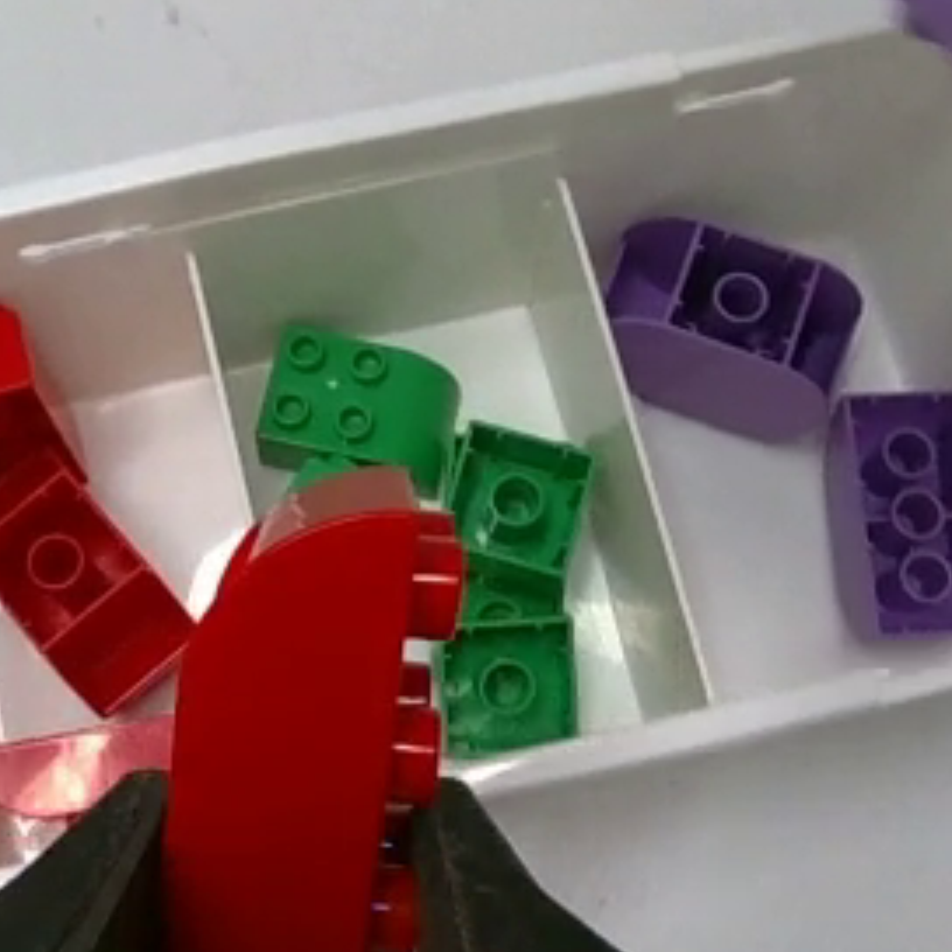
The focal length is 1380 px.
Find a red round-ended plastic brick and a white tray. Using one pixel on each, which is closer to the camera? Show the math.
Red round-ended plastic brick: pixel (288, 901), depth ≈ 12.4 cm
White tray: pixel (446, 229), depth ≈ 32.7 cm
Depths: 12.4 < 32.7
Answer: red round-ended plastic brick
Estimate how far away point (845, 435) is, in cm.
34.6
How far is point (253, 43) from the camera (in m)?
0.396
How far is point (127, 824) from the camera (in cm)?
12.6
